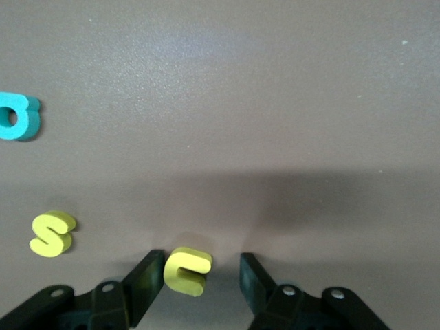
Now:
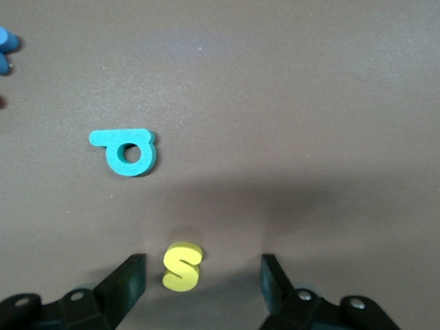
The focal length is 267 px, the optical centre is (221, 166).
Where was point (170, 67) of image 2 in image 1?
[59, 36]
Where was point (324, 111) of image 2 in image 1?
[211, 102]
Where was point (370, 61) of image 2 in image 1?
[266, 55]
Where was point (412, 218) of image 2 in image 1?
[288, 225]
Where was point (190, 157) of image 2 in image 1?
[72, 130]
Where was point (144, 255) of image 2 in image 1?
[22, 217]
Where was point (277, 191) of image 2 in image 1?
[153, 176]
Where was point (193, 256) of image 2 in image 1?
[59, 225]
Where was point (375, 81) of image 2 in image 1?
[268, 77]
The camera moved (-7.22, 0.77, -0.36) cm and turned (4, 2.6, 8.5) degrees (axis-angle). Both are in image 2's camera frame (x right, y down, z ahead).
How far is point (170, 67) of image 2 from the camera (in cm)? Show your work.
Match in image 1: (59, 36)
Lens distortion: small
Corrected for the turn = (59, 36) rotated by (-4, -2.6, -8.5) degrees = (31, 81)
Disparity in x = 31 - 170 = -139 px
Pixels from centre = 31 - 221 = -190 px
Depth = (focal length · move right - pixels from centre · move ahead) / disparity = (267 · (-7.22) - (-190) · (-0.36)) / (-139) = (-1927.74 - 68.4) / (-139) = -1996.14 / (-139) = 14.4 cm
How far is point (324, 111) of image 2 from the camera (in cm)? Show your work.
Match in image 1: (211, 102)
Lens distortion: small
Corrected for the turn = (211, 102) rotated by (-4, -2.6, -8.5) degrees = (191, 124)
Disparity in x = 191 - 324 = -133 px
Pixels from centre = 191 - 221 = -30 px
Depth = (focal length · move right - pixels from centre · move ahead) / disparity = (267 · (-7.22) - (-30) · (-0.36)) / (-133) = (-1927.74 - 10.8) / (-133) = -1938.54 / (-133) = 14.6 cm
